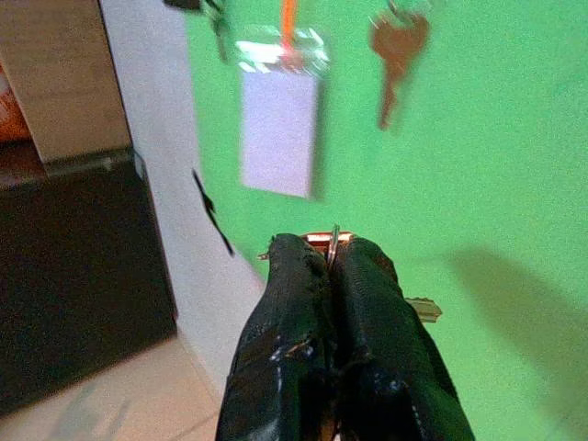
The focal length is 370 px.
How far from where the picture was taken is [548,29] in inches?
4.13

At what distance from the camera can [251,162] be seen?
226 millimetres

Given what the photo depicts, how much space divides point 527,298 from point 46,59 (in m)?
0.759

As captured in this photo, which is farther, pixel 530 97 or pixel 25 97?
pixel 25 97

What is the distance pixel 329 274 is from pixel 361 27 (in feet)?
0.391

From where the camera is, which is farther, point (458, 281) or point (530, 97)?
point (458, 281)

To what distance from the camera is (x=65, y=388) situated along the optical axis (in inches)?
33.78

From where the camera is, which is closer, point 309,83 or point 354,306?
point 354,306

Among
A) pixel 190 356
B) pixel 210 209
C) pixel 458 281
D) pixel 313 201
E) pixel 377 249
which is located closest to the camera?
pixel 377 249

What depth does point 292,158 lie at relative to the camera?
20.9cm

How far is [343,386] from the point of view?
2.45 inches

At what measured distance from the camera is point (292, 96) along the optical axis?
19.4cm

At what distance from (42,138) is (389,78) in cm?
72.5

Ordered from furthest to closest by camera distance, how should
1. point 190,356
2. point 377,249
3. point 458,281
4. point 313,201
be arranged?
point 190,356 → point 313,201 → point 458,281 → point 377,249

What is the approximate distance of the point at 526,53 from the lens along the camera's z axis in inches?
4.37

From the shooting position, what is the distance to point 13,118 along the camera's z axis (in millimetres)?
694

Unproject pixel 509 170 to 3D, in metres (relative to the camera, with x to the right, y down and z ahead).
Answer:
(0.073, -0.016, 0.126)

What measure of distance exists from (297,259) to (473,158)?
0.298ft

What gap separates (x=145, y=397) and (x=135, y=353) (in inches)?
4.19

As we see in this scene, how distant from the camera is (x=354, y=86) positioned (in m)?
0.170

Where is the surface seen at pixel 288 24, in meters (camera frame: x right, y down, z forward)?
(-0.003, -0.102, 0.193)

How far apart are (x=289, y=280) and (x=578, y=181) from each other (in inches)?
3.83

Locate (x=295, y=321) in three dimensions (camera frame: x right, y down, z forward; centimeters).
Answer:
(0.0, 1.8, 6.3)
